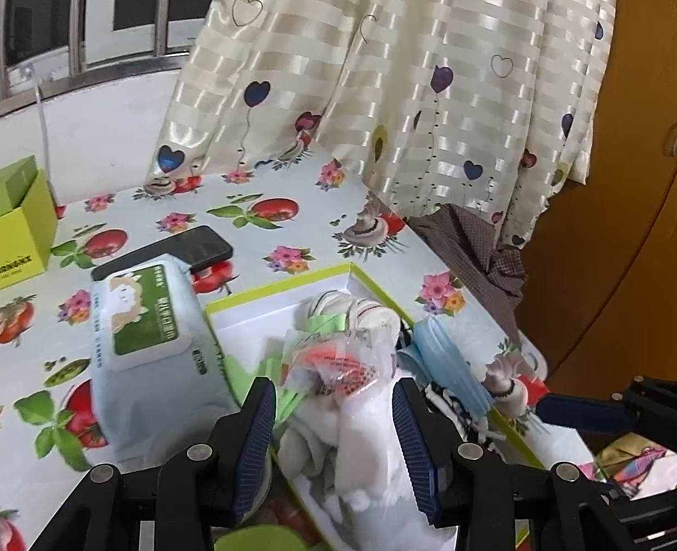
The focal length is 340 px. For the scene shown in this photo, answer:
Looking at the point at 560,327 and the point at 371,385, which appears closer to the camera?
the point at 371,385

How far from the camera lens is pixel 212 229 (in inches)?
15.81

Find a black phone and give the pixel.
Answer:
(179, 254)

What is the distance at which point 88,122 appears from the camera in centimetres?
37.7

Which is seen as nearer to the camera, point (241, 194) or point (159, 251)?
point (159, 251)

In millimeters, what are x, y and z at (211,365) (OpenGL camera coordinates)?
(-81, -56, -200)

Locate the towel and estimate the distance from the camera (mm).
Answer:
(372, 438), 159 mm

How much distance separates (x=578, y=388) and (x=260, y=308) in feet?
3.32

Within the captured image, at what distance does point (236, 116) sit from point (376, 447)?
0.48 meters

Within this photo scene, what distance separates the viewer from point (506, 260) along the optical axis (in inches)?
23.02

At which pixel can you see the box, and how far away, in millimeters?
(278, 290), 302 millimeters

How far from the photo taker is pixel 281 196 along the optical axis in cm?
50.5

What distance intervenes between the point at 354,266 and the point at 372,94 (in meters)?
0.40

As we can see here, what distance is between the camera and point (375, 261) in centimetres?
39.6

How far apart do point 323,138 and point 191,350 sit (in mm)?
469

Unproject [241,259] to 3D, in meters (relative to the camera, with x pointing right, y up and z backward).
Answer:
(-0.110, 0.019, -0.375)

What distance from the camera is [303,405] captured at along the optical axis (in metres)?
0.19

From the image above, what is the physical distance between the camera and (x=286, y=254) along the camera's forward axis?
0.39 metres

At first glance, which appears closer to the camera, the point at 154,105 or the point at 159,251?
the point at 159,251

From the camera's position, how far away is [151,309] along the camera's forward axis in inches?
8.26
